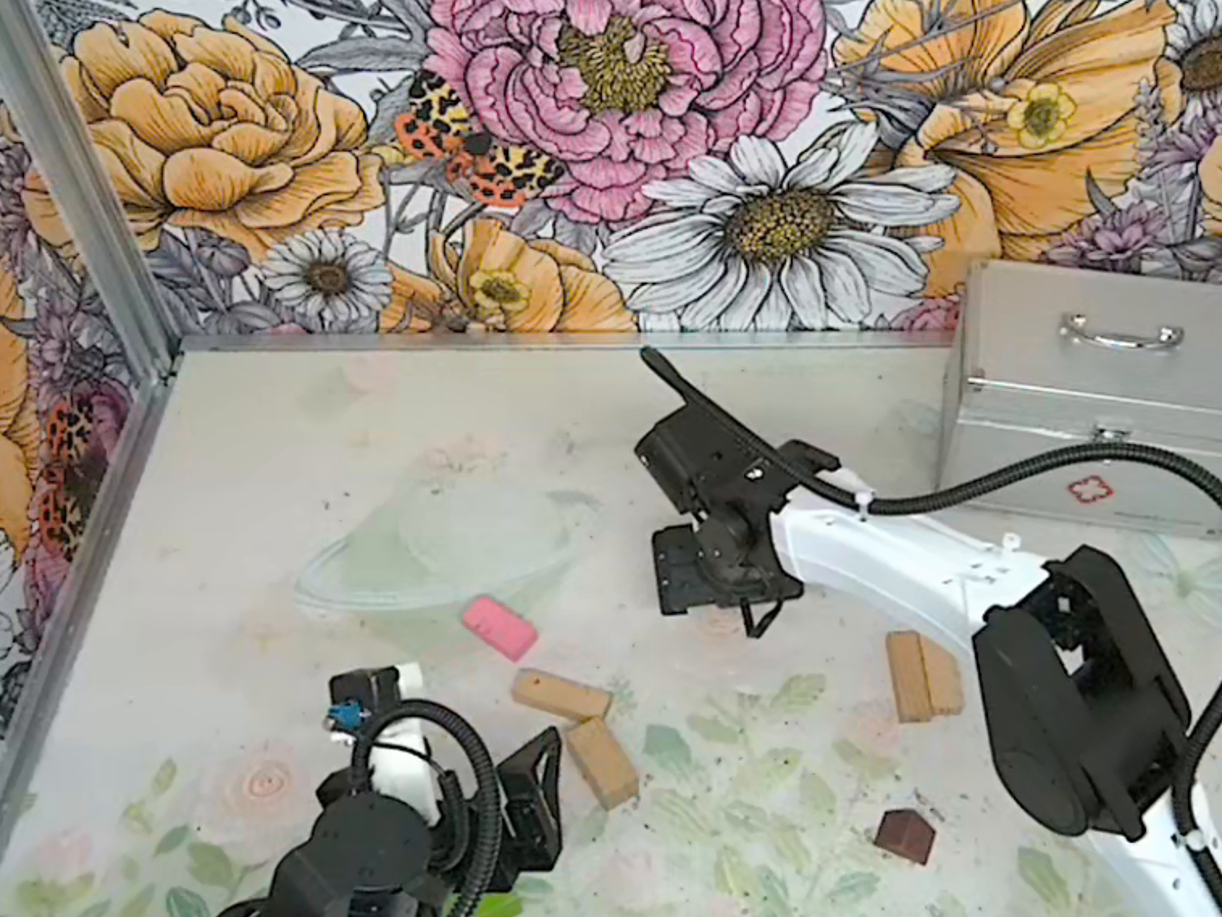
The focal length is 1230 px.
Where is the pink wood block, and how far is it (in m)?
(509, 632), 1.014 m
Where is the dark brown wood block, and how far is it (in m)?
(903, 832), 0.898 m
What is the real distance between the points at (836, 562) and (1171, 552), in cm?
47.6
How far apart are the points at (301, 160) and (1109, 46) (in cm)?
71.4
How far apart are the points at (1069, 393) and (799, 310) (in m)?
0.343
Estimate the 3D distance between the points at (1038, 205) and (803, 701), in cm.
52.0
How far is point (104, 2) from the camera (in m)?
0.992
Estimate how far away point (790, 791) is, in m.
0.936
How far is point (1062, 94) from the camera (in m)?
1.063
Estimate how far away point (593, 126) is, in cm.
108.1
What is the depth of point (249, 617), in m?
1.034
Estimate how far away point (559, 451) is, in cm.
115.7
